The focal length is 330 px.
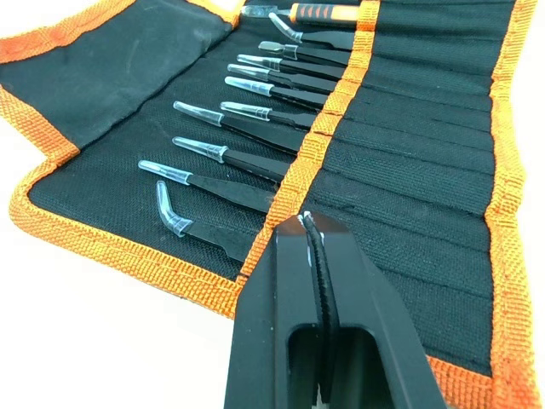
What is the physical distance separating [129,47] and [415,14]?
14.5cm

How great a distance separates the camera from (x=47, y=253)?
0.104m

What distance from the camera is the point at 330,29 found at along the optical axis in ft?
0.591

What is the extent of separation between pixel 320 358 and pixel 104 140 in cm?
12.3

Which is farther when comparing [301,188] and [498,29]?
[498,29]

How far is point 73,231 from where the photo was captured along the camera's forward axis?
0.352 ft

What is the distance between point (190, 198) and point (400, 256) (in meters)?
0.070

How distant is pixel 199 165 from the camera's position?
127 mm

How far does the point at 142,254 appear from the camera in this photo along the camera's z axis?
0.104 meters

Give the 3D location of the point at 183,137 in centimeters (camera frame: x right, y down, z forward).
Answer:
(-3.7, -2.6, 13.9)

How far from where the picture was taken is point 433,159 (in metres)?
0.121

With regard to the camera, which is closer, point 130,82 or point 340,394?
point 340,394

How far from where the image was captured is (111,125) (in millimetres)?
142

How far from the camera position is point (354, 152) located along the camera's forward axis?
12.5cm

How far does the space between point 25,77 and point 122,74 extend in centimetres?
3.9

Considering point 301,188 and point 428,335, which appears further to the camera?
point 301,188

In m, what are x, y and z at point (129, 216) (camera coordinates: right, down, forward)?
(-0.048, 0.005, 0.111)

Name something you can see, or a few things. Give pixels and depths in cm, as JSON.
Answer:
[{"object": "orange inner strip", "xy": [328, 114], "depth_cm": 14.1}]
